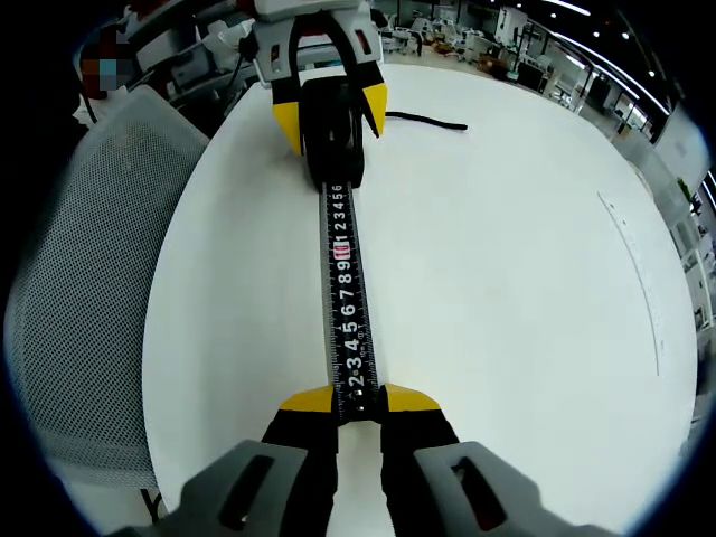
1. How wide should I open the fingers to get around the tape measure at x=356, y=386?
Something like 24 mm.
